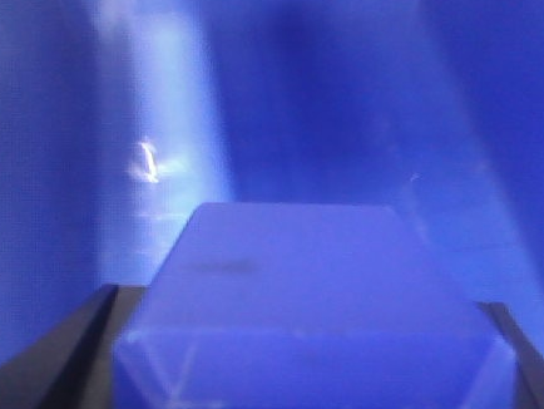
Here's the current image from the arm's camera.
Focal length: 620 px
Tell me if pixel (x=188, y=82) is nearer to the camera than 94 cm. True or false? True
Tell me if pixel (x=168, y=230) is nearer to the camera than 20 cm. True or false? False
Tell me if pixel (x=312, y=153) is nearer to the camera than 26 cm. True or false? False
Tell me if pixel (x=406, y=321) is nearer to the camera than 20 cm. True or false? True
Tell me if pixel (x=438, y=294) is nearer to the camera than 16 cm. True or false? True
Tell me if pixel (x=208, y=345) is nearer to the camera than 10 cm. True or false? True
